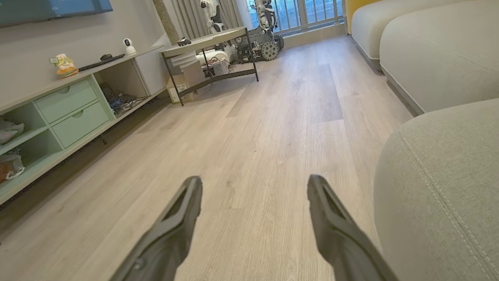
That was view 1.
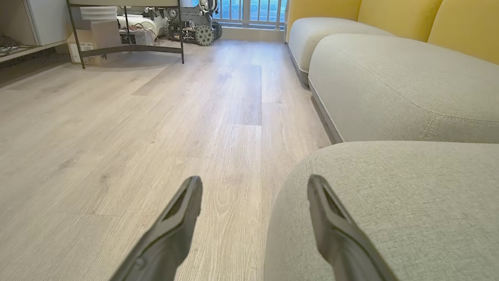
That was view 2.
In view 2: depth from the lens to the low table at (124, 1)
Approx. 1.75 m.
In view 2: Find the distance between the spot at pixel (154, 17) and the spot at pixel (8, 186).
Approx. 2.70 m.
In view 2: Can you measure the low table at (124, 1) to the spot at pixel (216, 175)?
Approx. 1.52 m.
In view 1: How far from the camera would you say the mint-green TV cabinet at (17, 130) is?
Approx. 1.36 m.
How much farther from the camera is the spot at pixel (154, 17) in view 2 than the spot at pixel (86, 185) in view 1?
1.52 m.
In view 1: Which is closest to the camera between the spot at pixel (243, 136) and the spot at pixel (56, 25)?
The spot at pixel (243, 136).
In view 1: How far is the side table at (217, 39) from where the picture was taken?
Approx. 2.25 m.
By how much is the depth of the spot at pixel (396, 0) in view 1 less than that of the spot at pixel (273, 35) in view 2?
1.37 m.
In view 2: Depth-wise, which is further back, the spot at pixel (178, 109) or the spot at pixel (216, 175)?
The spot at pixel (178, 109).
